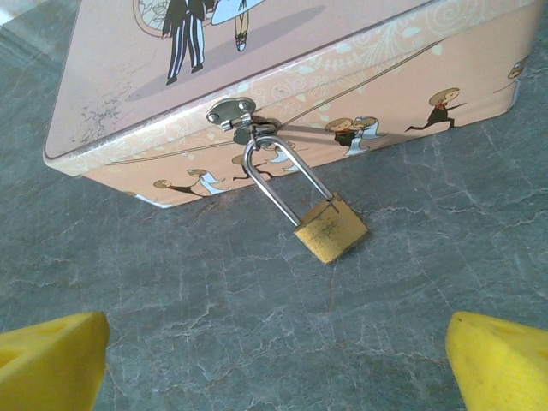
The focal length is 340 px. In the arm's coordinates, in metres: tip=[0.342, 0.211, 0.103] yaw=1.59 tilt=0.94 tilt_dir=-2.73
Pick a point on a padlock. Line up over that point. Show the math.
Padlock: pixel (330, 231)
Where the gripper would land: (360, 332)
Error right in the image ≈ -0.006 m
Error up in the image ≈ 0.048 m
Image right, in the arm's axes = (cos(yaw), sin(yaw)) = (cos(1.59), sin(1.59)) = (-0.019, 1.000)
Image up, in the arm's axes = (-sin(yaw), cos(yaw)) = (-1.000, -0.019)
Move = error right × image right + error up × image up = -0.006 × (-0.019, 1.000) + 0.048 × (-1.000, -0.019) = (-0.048, -0.007) m
New position = tip + move = (0.342, 0.211) + (-0.048, -0.007) = (0.294, 0.204) m
Length of the move = √((-0.048)² + (-0.007)²) = 0.049 m
Lined up before moving (within 0.02 m)? 0.049 ≥ 0.02, so no
